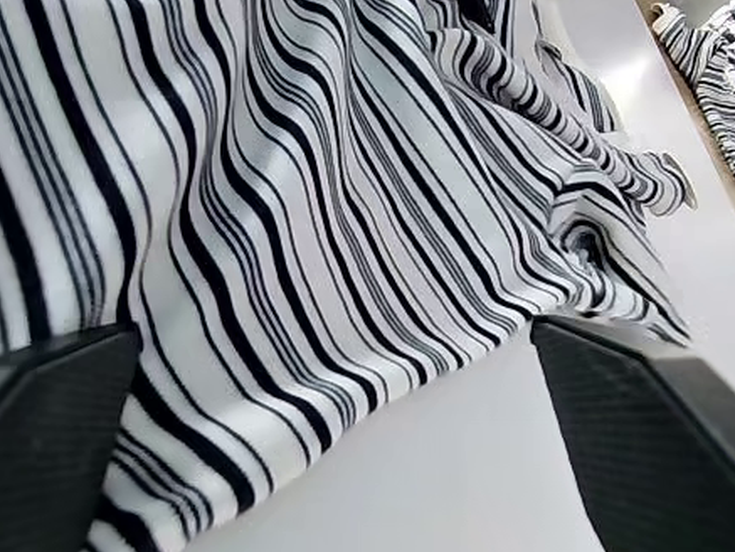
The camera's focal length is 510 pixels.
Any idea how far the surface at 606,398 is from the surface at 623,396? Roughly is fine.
Looks like 5 mm.
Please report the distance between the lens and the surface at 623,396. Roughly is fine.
Roughly 73 mm.
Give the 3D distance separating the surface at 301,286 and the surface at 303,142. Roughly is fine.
Approximately 40 mm.
